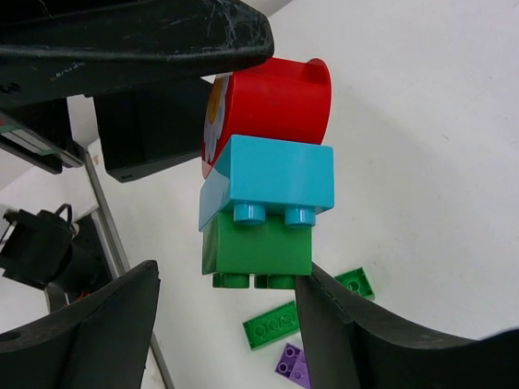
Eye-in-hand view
Question: Determine whether the gripper lies to the right or left of the purple brick at (291, 350) in image coordinates.
[A] right [B] left
Answer: B

Question: The purple brick at (291, 350) needs to end up where the green brick at (275, 324) is; how far left/right, up/down and forward/back should it go by the camera's axes? Report lengths in cm. A rough figure will do.
Answer: 1 cm to the left, 2 cm up, 3 cm forward.

